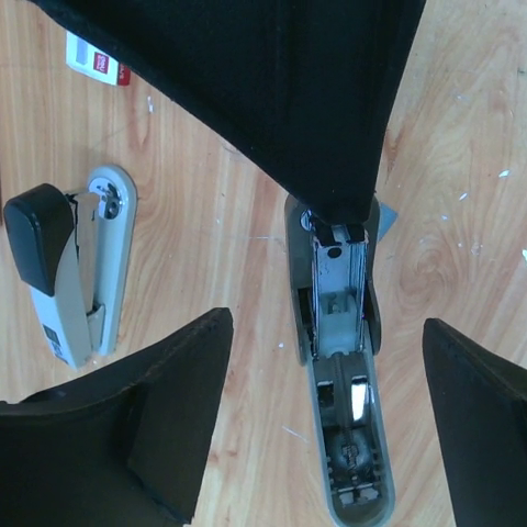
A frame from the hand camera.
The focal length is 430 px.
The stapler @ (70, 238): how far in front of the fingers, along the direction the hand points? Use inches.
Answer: The stapler @ (70, 238) is 3.6 inches ahead.
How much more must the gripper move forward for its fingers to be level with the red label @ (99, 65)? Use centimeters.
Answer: Approx. 16.4 centimeters.
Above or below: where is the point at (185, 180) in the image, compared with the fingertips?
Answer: In the image, the point at (185, 180) is above the fingertips.
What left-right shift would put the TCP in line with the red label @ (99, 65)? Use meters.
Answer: 0.135 meters to the left to line up with the red label @ (99, 65).
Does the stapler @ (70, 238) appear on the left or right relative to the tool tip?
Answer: From what I can see, left.
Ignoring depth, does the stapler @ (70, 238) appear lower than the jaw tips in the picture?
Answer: No.
